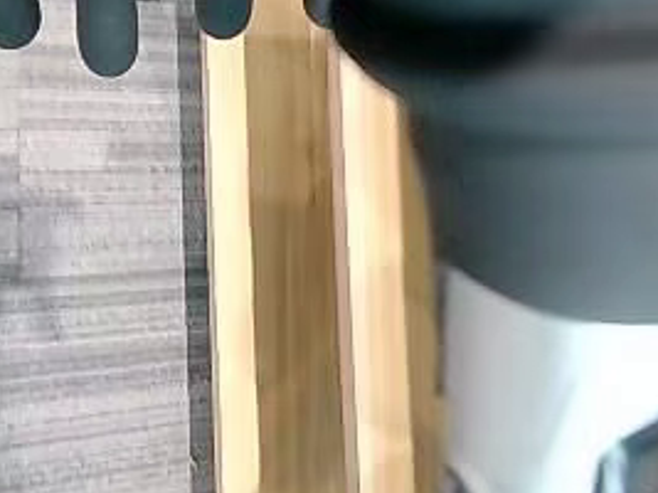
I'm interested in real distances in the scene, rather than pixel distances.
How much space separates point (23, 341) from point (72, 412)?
0.229 ft

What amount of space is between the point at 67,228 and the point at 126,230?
0.162 feet

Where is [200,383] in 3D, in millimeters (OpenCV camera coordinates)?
(-108, 114, 629)

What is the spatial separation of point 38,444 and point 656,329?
56.7 cm

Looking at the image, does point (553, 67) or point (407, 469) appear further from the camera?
point (407, 469)

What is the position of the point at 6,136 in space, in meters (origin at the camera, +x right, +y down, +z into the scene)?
(-0.243, -0.082, 0.525)

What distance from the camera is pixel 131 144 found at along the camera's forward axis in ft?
1.912

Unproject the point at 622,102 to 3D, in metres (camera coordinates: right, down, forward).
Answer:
(0.019, -0.010, 0.055)

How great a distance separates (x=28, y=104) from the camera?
53.3cm

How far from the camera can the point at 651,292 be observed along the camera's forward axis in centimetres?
6.3

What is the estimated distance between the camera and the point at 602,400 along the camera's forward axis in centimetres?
6.9

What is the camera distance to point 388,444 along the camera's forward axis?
1.178 feet

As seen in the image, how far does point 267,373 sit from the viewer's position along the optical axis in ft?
1.779

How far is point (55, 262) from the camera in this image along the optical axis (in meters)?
0.553

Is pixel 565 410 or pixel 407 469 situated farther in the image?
pixel 407 469

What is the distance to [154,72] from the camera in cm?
59.0

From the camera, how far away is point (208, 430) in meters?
0.635

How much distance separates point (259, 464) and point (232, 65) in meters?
0.283

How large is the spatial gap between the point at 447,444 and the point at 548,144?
0.117 ft
